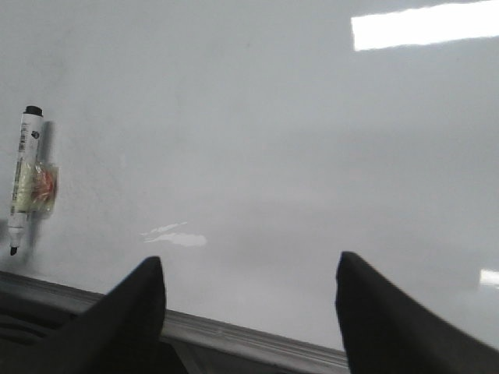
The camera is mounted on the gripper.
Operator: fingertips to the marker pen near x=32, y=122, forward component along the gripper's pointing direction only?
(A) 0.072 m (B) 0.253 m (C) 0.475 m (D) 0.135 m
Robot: B
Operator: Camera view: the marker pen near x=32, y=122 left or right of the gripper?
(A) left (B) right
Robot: A
